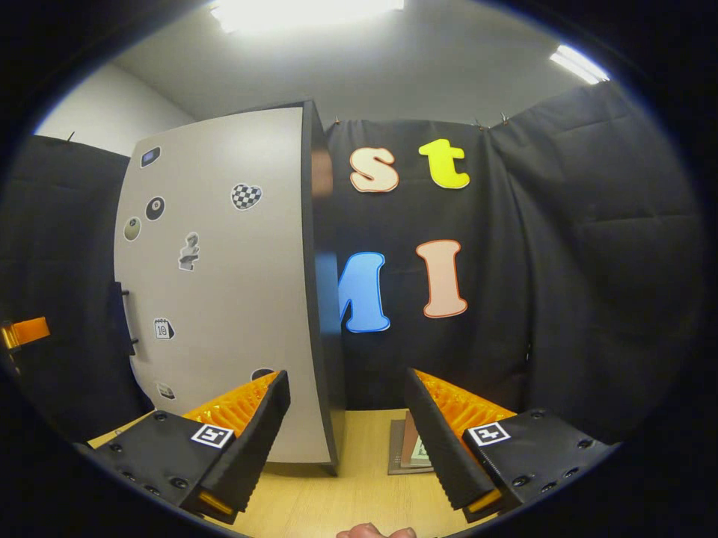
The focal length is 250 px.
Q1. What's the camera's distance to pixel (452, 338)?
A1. about 73.1 centimetres

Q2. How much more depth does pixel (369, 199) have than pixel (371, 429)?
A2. about 20.1 centimetres

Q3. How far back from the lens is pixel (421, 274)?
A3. about 75.3 centimetres

